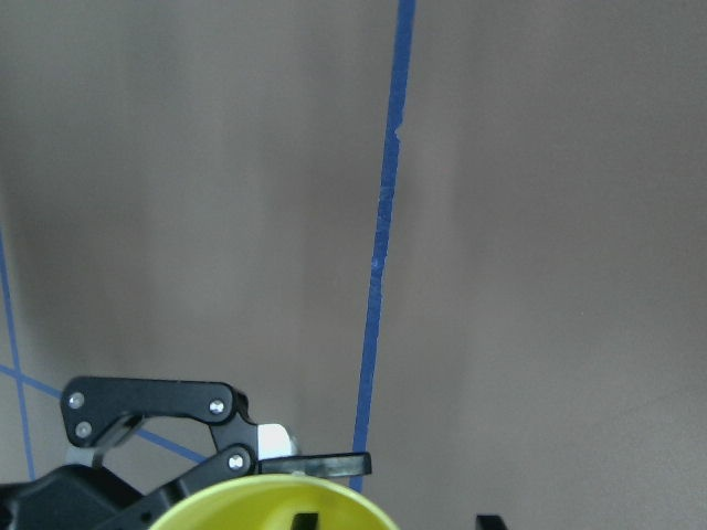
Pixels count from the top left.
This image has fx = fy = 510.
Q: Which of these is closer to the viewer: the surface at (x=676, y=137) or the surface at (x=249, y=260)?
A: the surface at (x=676, y=137)
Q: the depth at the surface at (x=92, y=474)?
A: 15.7 cm
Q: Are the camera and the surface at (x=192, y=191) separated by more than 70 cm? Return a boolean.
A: false
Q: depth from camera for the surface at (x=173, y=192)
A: 38.5 cm
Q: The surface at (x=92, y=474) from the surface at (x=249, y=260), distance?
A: 22.3 cm
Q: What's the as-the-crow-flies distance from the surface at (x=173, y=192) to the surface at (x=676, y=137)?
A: 32.3 cm
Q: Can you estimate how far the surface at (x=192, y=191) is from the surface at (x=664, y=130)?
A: 29.9 cm
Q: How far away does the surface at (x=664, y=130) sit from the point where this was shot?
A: 24.1 cm
